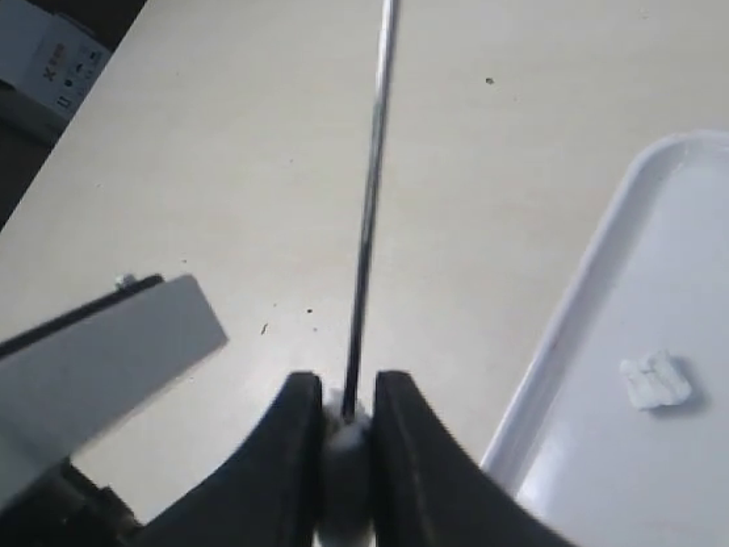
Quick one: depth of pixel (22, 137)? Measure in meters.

Depth: 1.887 m.

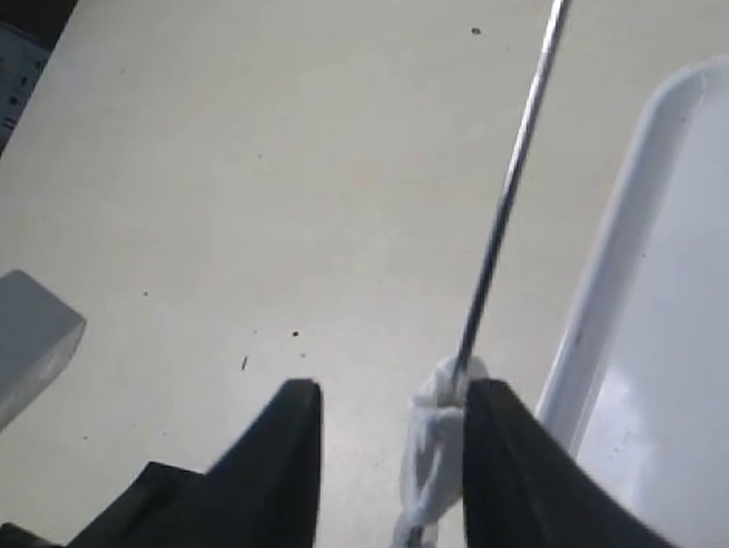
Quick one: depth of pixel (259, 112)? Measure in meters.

Depth: 0.578 m.

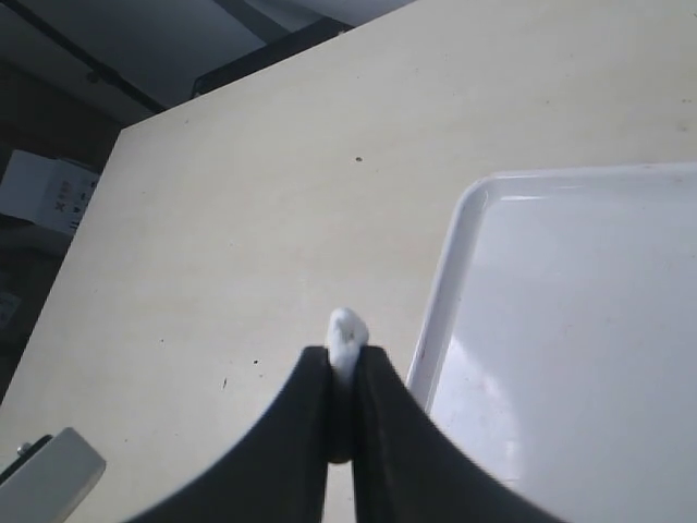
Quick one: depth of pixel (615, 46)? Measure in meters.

Depth: 0.374 m.

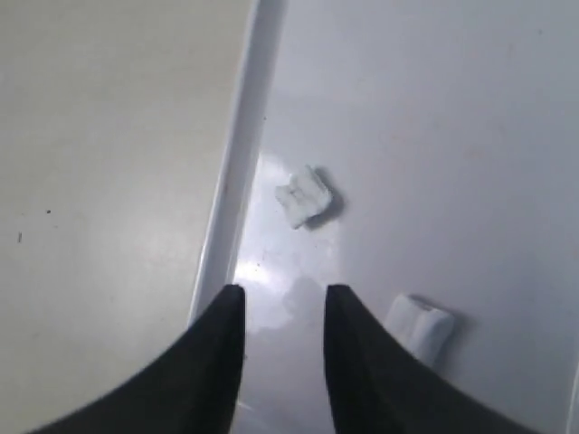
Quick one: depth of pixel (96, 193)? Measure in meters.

Depth: 0.328 m.

